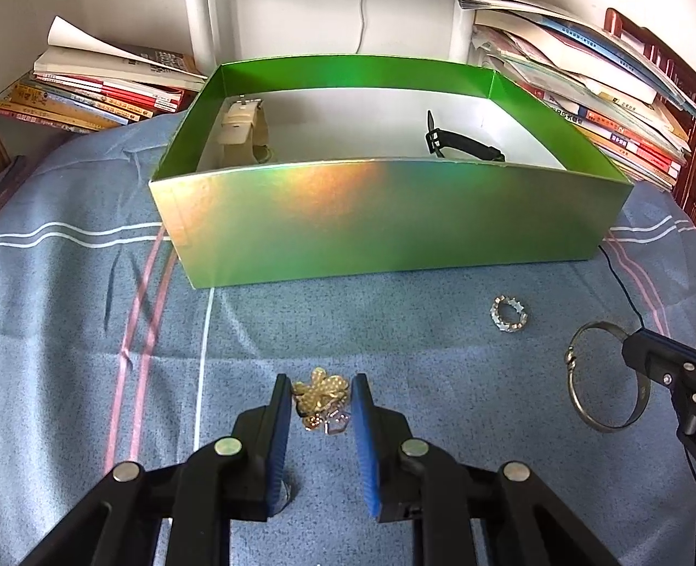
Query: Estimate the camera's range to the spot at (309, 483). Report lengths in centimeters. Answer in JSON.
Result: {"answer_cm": 11.7}
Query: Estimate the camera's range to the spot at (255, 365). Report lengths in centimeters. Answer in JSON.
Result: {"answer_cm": 14.9}
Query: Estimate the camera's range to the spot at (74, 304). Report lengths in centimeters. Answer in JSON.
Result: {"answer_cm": 15.9}
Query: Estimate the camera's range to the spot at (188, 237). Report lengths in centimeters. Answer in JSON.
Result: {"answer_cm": 14.3}
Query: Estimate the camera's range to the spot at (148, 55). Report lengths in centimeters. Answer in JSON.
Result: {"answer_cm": 31.3}
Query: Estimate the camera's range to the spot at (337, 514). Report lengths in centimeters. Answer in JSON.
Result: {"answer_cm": 10.9}
